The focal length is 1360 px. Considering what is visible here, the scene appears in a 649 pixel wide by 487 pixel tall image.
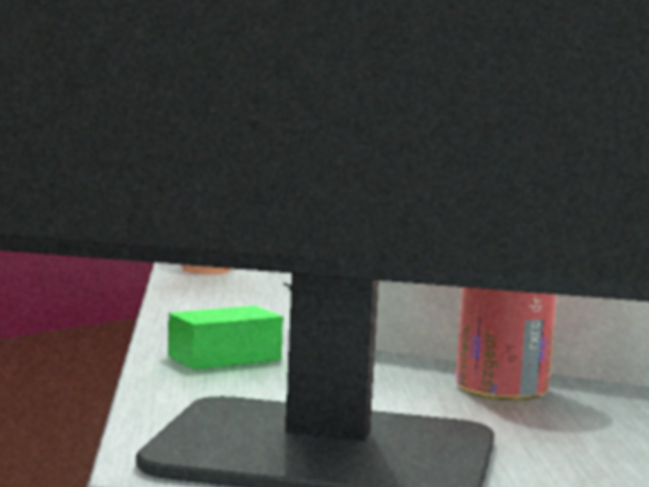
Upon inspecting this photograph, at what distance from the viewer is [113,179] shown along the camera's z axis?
90.0 centimetres

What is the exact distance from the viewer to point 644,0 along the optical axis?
2.689 ft

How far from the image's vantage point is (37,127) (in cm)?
90.5

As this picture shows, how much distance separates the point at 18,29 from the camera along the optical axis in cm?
89.7

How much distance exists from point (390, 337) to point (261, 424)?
0.292 meters

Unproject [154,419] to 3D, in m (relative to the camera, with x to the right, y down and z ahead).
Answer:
(-0.122, 0.126, 0.966)

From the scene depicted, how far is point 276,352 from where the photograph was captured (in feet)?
3.774

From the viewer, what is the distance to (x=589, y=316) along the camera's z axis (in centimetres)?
113.5

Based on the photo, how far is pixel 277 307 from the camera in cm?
137.1

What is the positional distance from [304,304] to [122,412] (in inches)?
6.97

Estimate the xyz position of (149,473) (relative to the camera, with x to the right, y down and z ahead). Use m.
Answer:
(-0.110, 0.144, 0.841)

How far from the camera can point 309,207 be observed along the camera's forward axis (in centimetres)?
87.7

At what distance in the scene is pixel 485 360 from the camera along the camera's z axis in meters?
1.056

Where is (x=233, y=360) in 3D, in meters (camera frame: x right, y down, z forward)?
(-0.076, 0.098, 1.129)
